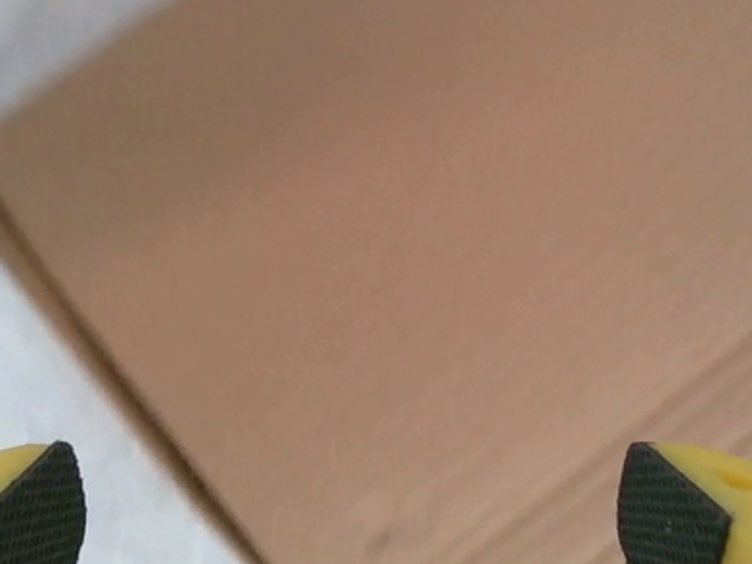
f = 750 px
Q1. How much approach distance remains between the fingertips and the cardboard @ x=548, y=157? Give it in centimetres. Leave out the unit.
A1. 11.6

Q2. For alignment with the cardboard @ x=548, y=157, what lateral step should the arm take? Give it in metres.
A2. right 0.054

